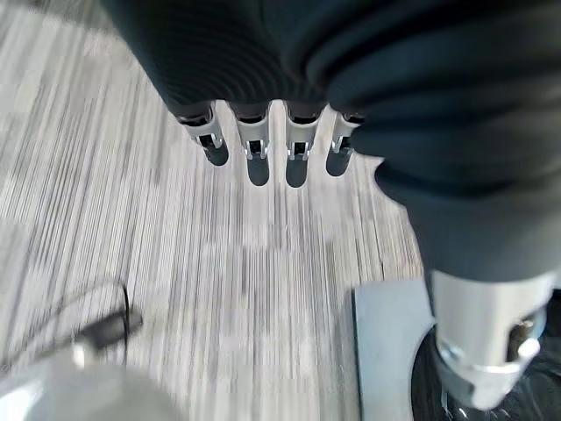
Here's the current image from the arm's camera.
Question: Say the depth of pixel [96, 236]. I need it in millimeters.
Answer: I'd say 562 mm.

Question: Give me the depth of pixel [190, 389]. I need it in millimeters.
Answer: Somewhere near 578 mm.

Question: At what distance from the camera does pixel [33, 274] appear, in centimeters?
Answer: 50.0 cm, roughly.

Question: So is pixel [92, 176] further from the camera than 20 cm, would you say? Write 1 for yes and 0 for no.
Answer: 1

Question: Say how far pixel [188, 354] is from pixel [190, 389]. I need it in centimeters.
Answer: It comes to 6.9 cm.

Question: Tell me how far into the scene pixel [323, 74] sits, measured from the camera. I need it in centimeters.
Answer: It's 6.4 cm away.

